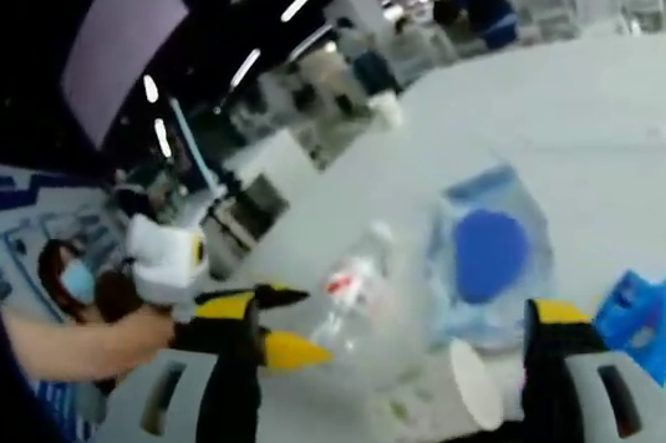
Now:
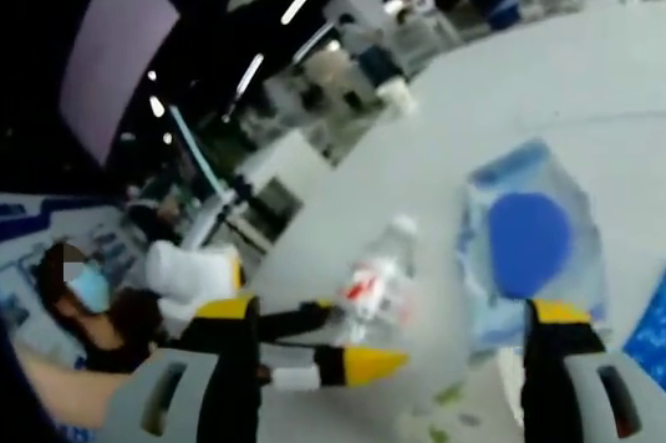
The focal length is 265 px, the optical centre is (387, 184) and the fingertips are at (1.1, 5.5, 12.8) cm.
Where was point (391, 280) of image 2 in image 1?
[367, 279]
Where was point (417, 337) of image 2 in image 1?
[386, 328]
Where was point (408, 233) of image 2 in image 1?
[385, 239]
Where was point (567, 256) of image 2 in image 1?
[523, 271]
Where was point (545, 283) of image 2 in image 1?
[500, 291]
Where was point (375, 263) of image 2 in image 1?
[353, 263]
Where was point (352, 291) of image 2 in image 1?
[331, 287]
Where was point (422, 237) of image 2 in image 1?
[397, 243]
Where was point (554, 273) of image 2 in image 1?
[509, 283]
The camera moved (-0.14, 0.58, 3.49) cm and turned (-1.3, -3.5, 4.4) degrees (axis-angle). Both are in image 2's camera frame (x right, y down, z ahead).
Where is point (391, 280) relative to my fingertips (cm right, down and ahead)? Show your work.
In image 1: (367, 279)
Lens distortion: small
With the camera's turn undone = (367, 279) rotated by (1.3, 3.5, -4.4) degrees = (390, 273)
Disparity in y = 273 - 280 = -7 px, too small to triangulate
Depth ≈ 22.6 cm
Right of the camera ≈ 0.3 cm
Down from the camera ≈ 8.6 cm
From the fingertips = (right, down, depth) - fingertips = (0.3, 8.6, 22.6) - (1.1, 5.5, 12.8) = (-0.8, 3.1, 9.8) cm
Between the fingers? no
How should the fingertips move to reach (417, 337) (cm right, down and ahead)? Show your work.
In image 1: (386, 328)
Lens distortion: too large to triangulate
Depth ≈ 20.8 cm
Right of the camera ≈ 2.7 cm
Down from the camera ≈ 13.8 cm
From the fingertips = (right, down, depth) - fingertips = (2.7, 13.8, 20.8) - (1.1, 5.5, 12.8) = (1.6, 8.3, 8.0) cm
Between the fingers? no
